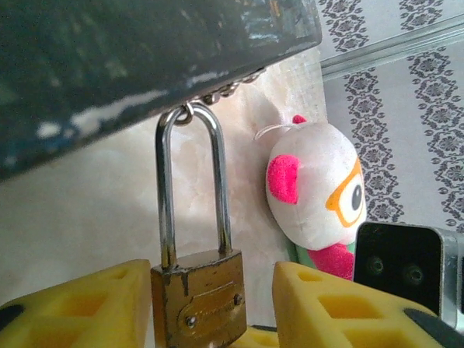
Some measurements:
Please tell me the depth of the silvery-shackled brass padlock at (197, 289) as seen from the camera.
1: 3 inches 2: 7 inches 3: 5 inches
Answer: 1
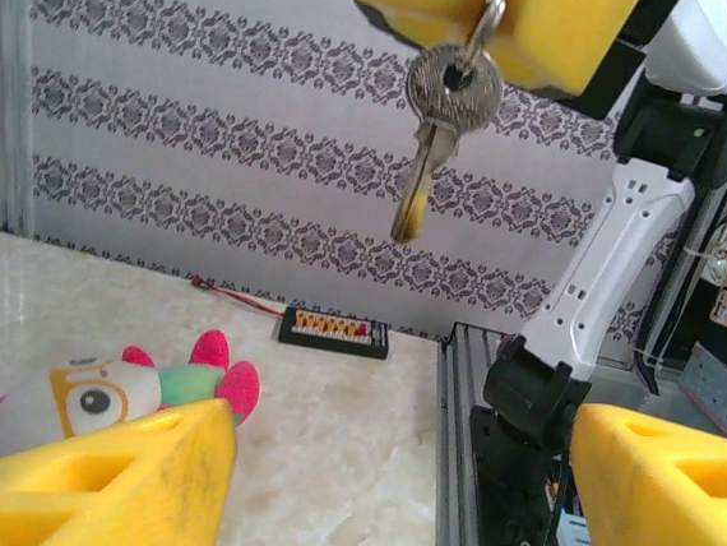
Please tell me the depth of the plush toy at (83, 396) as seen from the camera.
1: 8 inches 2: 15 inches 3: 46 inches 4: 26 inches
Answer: 2
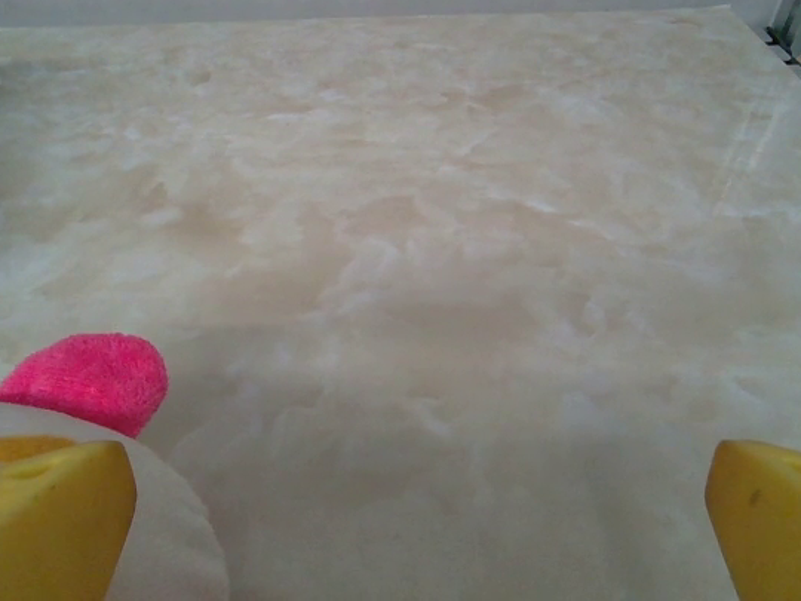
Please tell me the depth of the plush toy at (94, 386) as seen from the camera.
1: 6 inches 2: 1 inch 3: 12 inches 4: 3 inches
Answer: 1
